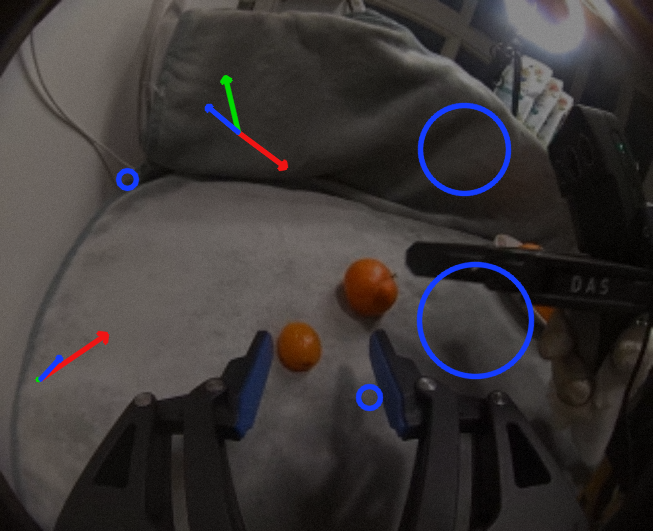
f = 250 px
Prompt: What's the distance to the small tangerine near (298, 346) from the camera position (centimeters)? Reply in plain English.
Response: About 13.3 cm.

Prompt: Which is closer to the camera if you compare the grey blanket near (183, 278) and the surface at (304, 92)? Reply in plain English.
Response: Looks like the grey blanket near (183, 278).

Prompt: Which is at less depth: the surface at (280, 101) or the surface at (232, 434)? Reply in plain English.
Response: Going with the surface at (232, 434).

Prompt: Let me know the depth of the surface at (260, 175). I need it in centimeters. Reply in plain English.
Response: The surface at (260, 175) sits about 24.9 cm away.

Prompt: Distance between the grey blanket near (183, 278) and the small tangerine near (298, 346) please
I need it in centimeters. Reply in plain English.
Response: Estimated: 9.3 cm.

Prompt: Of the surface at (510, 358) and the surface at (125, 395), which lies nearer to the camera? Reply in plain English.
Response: the surface at (125, 395)

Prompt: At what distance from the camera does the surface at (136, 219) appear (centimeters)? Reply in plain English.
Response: The camera is 17.4 cm from the surface at (136, 219).

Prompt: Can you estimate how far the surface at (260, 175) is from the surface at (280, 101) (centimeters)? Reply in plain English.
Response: Estimated: 8.3 cm.

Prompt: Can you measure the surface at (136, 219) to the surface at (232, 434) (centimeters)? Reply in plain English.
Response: ~20.1 cm

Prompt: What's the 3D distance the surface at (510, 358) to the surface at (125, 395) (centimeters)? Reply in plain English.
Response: Roughly 30.6 cm.

